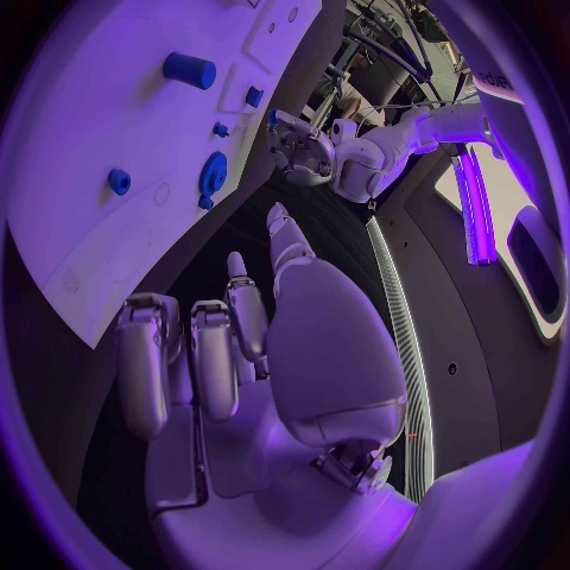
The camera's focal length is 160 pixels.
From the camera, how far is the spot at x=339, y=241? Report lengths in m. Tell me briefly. 1.43 m or so.
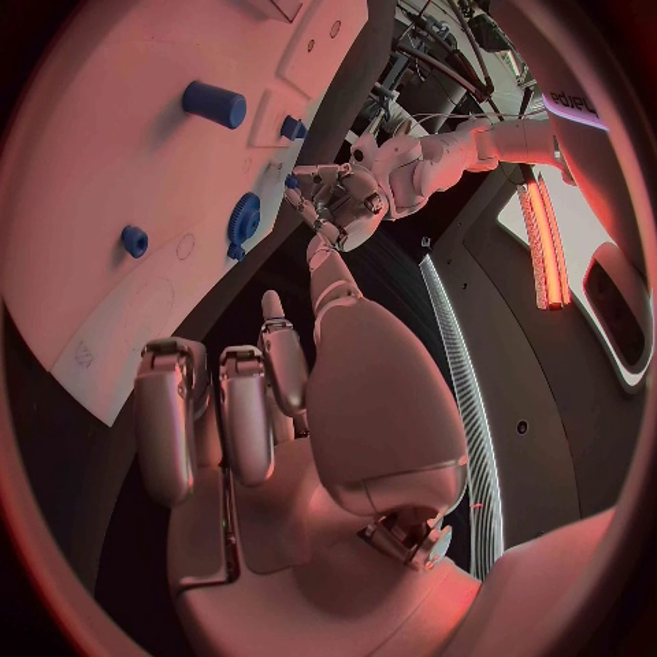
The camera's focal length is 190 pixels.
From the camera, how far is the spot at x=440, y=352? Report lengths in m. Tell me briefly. 1.51 m or so.
